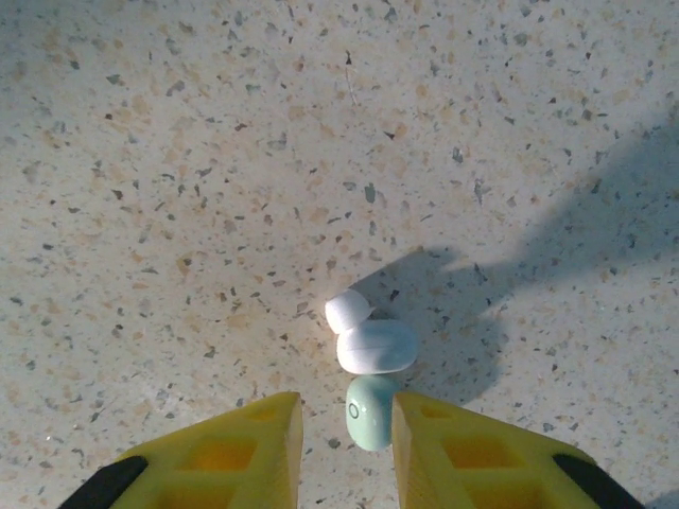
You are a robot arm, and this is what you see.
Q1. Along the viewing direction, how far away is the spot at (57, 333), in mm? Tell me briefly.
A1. The camera is 105 mm from the spot at (57, 333).

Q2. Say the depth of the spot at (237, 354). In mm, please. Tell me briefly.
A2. It's about 114 mm away.

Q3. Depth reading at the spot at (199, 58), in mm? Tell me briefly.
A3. About 99 mm from the camera.

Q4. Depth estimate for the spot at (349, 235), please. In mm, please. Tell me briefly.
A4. About 113 mm.

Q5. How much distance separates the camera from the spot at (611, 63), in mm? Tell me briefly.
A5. Looks like 116 mm.

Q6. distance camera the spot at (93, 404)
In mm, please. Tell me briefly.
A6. It's about 110 mm away.

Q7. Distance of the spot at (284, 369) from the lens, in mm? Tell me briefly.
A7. Somewhere near 117 mm.

